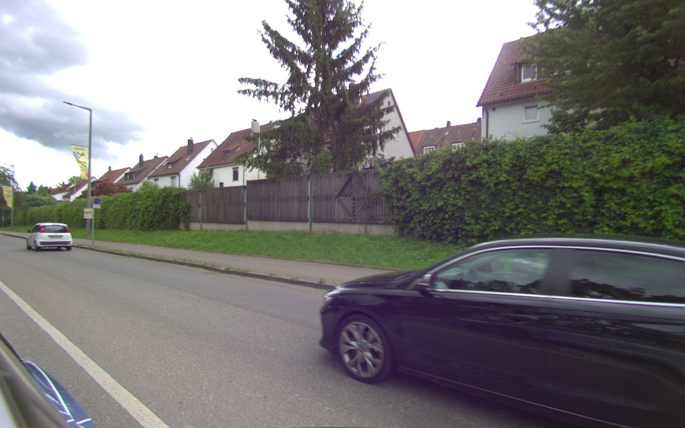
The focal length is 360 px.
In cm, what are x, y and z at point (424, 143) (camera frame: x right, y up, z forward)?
(1390, 1077, 5687)

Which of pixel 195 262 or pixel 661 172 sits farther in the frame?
pixel 195 262

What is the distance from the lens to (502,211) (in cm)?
986

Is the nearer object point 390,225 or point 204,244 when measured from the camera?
point 390,225

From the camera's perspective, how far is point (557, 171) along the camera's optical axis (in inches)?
349

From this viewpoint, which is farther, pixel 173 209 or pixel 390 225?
pixel 173 209

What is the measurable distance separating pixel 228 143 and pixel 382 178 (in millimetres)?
37191

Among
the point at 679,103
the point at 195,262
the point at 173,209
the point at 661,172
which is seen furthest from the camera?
the point at 173,209

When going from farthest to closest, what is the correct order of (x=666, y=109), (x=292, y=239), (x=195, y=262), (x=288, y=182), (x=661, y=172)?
(x=288, y=182)
(x=292, y=239)
(x=195, y=262)
(x=666, y=109)
(x=661, y=172)

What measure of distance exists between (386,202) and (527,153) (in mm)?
5168

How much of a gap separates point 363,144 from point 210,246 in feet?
30.9

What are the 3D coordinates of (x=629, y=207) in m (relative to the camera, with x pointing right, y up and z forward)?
(6.62, 0.12, 8.06)

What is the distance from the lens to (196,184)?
40220 mm

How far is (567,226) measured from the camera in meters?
8.88

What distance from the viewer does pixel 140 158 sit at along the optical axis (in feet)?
211

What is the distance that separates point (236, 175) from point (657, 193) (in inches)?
1454

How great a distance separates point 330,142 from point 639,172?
43.4 ft

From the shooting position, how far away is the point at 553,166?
8887mm

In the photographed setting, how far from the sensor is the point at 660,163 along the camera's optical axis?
25.0 feet

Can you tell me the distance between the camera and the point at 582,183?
8575 mm

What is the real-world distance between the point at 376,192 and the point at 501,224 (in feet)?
16.1

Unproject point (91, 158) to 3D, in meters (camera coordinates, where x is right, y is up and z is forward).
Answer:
(-21.43, 4.61, 31.05)

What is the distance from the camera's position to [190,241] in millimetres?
19806
